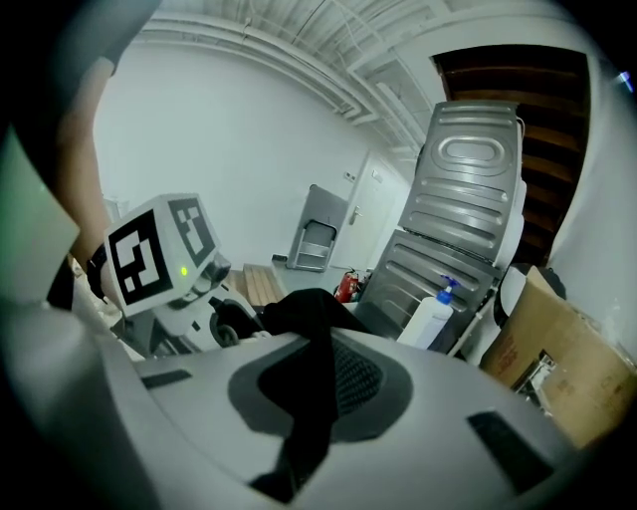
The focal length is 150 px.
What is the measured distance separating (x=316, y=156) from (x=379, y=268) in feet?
5.615

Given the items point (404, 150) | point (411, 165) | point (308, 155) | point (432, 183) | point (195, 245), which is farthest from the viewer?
point (411, 165)

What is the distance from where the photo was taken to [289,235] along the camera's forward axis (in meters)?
1.966

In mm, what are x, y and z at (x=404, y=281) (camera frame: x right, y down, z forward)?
(384, 134, 654)

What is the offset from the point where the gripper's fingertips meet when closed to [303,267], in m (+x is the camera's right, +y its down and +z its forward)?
(-0.276, 0.141, 1.915)

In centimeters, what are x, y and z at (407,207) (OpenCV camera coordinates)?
(42.5, -23.2, 68.3)

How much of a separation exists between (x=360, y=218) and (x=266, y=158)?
1.731m

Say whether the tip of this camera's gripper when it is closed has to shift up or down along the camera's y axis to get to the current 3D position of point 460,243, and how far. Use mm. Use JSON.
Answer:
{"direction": "up", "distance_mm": 92}

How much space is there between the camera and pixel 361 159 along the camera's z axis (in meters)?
2.107

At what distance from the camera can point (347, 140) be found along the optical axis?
187.5cm

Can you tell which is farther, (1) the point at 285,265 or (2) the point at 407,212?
(1) the point at 285,265

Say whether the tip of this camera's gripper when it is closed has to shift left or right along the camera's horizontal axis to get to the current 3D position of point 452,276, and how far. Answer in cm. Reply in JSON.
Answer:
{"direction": "right", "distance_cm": 52.1}

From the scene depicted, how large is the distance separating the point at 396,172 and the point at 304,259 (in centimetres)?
245.6

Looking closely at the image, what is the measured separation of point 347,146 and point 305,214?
124.5 centimetres

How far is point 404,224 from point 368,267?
2494mm

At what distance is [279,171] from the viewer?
1.610 m

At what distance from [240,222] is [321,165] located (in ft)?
4.190

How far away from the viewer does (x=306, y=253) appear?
6.497 feet

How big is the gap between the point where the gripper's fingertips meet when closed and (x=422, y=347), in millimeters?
319

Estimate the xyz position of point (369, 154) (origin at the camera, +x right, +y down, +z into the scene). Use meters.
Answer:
(0.753, -1.615, 2.134)

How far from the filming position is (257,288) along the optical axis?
1431mm

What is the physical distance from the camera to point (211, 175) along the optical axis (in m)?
1.262

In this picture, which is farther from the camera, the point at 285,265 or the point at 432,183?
the point at 285,265

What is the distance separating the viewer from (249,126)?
1247 mm

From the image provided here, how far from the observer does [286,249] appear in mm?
2013

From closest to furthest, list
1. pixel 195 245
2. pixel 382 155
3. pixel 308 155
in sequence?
pixel 195 245
pixel 308 155
pixel 382 155

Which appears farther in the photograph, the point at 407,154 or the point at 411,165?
the point at 411,165
